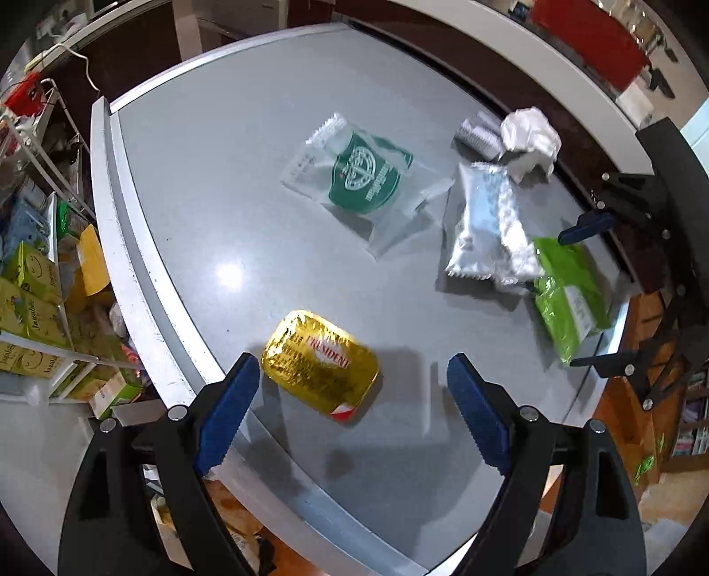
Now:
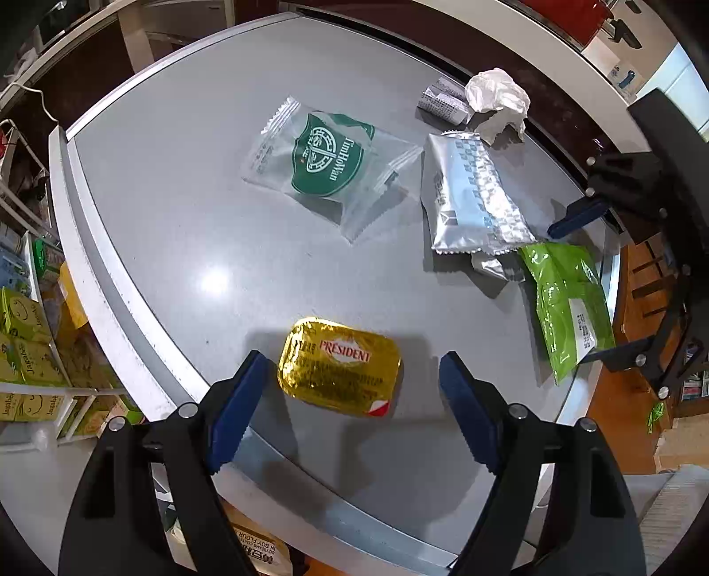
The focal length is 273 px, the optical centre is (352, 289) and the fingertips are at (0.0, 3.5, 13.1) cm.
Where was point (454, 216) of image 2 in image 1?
[471, 242]
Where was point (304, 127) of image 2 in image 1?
[347, 144]
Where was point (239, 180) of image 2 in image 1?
[279, 185]
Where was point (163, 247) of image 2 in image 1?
[197, 236]
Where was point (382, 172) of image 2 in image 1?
[414, 199]
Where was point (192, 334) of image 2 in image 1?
[214, 321]
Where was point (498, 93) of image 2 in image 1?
[532, 134]
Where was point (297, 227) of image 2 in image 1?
[329, 238]
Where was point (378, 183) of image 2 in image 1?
[408, 208]
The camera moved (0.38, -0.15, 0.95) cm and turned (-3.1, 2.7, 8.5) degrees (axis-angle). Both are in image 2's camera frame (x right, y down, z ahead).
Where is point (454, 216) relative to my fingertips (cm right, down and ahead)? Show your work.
Same point in image 1: (471, 242)
Lens distortion: small
With the camera's turn undone = (471, 242) rotated by (3.1, -2.7, -8.5) degrees = (448, 212)
Shift in x = 448 - 454 = -6 px, too small to triangulate
Estimated depth ≈ 13.2 cm
Right of the camera ≈ 5.4 cm
Down from the camera ≈ -3.8 cm
Offset = (right, down, depth) - fingertips = (5.4, -3.8, 13.2) - (0.0, 3.5, 13.1) = (5.4, -7.3, 0.1) cm
Between the fingers? no
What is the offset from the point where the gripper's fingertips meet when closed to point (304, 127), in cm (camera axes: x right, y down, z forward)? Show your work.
Same point in image 1: (347, 144)
Lens distortion: too large to triangulate
Estimated depth ≈ 12.1 cm
Right of the camera ≈ -2.5 cm
Down from the camera ≈ -8.3 cm
Offset = (right, down, depth) - fingertips = (-2.5, -8.3, 12.1) - (0.0, 3.5, 13.1) = (-2.5, -11.8, -1.0) cm
Between the fingers? no
